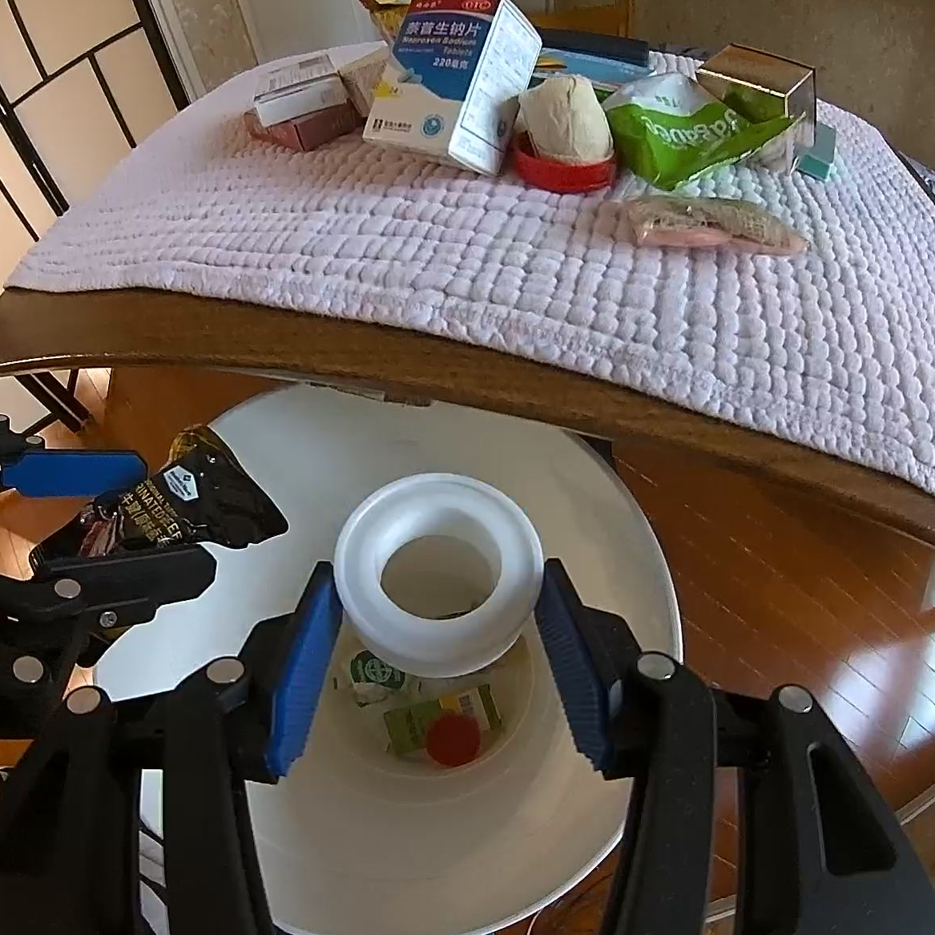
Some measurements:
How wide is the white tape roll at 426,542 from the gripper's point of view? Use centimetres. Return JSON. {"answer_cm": 4.8}
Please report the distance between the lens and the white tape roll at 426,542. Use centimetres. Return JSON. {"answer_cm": 12.8}
